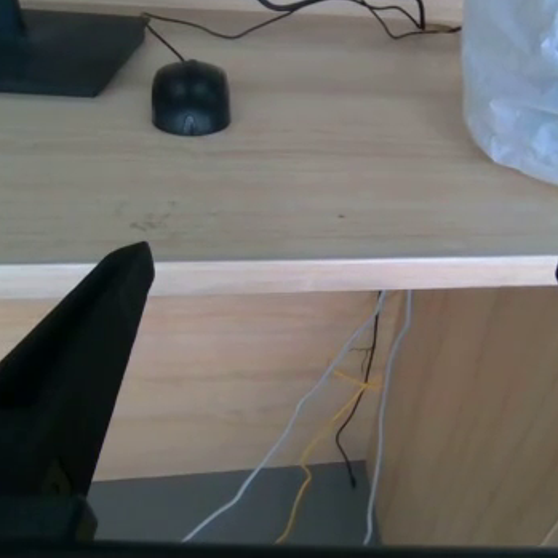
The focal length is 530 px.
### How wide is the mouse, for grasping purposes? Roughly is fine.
Roughly 5 centimeters

